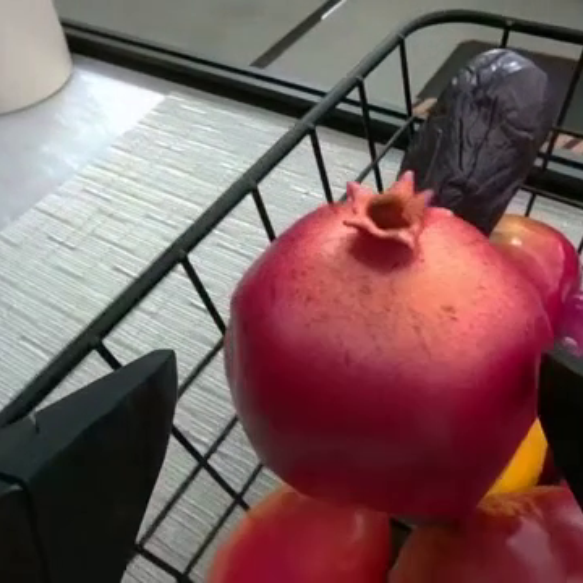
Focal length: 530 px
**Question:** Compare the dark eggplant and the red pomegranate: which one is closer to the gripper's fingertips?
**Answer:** the red pomegranate

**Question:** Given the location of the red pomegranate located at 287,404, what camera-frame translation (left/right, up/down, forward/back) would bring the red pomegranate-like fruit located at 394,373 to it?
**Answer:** left 2.1 cm, down 0.7 cm, forward 0.7 cm

